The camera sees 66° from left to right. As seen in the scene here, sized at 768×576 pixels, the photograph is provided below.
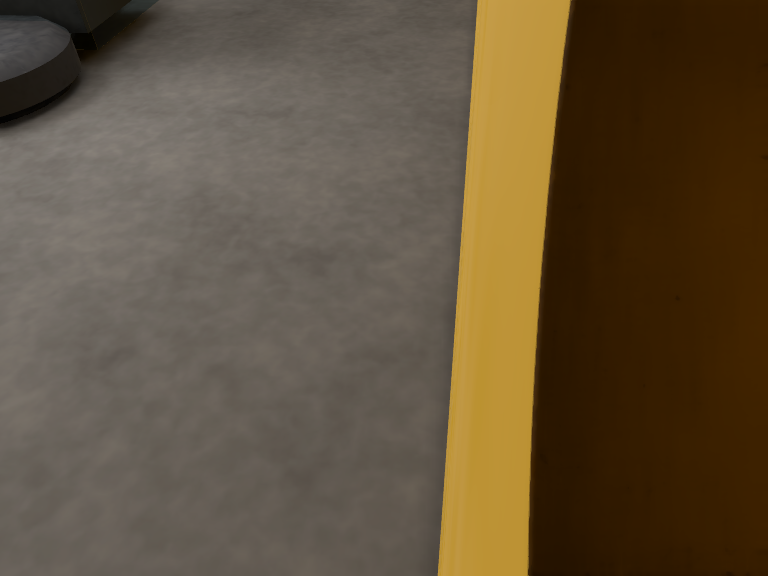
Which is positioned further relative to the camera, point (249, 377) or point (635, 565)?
point (249, 377)

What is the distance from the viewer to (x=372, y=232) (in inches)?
56.51

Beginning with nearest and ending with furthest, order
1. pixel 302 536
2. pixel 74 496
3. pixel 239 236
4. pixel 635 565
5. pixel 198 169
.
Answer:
1. pixel 635 565
2. pixel 302 536
3. pixel 74 496
4. pixel 239 236
5. pixel 198 169

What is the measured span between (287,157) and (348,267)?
52.7 cm

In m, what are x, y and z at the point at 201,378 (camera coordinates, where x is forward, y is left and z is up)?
(1.126, 0.350, -0.173)

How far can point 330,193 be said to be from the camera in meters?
1.563

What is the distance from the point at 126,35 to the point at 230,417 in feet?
6.747

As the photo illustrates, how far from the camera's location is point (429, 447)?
1.001 m

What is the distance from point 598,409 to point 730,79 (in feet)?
0.628

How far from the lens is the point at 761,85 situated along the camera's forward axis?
0.554ft

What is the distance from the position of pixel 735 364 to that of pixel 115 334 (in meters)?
1.237

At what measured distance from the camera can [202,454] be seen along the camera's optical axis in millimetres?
1006

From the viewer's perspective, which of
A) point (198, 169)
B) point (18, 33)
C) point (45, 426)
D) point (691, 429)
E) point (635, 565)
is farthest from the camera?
point (18, 33)

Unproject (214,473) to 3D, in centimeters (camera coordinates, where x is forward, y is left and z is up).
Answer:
(97.9, 28.2, -30.9)

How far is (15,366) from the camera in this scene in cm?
116.3

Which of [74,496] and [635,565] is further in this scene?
[74,496]

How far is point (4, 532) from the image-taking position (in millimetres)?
918

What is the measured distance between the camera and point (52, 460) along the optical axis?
1007 millimetres

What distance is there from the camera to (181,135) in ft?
5.964

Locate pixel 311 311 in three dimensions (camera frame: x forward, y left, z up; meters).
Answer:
(1.246, 0.154, -0.050)

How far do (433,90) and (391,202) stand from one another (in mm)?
659

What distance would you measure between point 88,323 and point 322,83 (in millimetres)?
1204

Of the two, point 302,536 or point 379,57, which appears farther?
point 379,57
